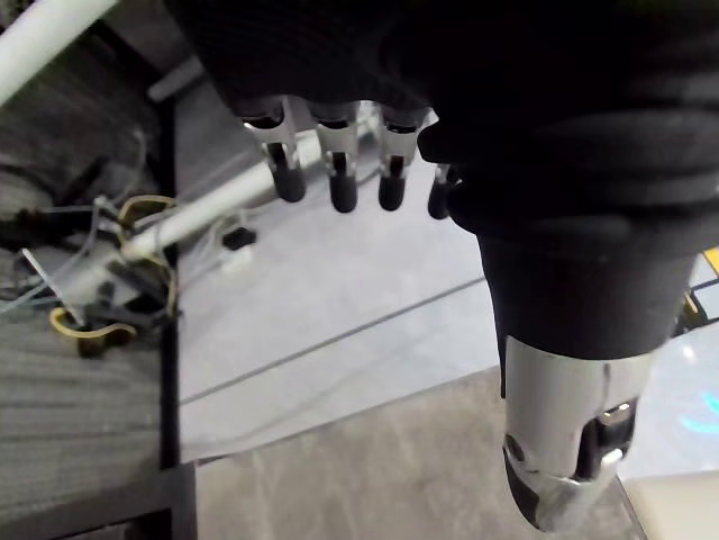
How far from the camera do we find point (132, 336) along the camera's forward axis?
0.76m

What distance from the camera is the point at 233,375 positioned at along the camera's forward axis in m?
0.73

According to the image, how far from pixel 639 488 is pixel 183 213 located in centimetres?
89.3

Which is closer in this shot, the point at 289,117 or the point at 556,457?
the point at 556,457

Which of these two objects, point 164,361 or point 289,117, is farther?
point 164,361

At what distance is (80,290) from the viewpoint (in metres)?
0.69

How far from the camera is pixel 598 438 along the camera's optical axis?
0.198ft

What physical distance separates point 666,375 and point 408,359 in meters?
0.36

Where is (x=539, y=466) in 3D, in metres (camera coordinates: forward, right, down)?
(0.066, 0.034, 0.036)

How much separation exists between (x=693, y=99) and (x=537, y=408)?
5.1 cm

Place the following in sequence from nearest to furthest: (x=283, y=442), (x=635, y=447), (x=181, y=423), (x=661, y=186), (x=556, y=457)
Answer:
(x=661, y=186) → (x=556, y=457) → (x=283, y=442) → (x=635, y=447) → (x=181, y=423)

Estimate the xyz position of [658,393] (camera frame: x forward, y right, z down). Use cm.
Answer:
(44.9, 39.1, 15.0)

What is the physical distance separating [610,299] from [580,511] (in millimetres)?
51

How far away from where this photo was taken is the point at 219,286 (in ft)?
2.73

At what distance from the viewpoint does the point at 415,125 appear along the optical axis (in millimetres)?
128

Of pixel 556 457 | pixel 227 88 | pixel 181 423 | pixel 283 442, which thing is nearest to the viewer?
pixel 556 457

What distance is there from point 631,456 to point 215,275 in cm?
87.6

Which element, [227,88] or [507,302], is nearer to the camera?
[507,302]

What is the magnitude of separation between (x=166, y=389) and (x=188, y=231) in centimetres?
37.9

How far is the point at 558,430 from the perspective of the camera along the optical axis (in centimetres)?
6.1

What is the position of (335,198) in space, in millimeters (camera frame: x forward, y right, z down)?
(191, -19, -47)

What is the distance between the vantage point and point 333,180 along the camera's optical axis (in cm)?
18.2

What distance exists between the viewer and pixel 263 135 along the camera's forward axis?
0.413 feet
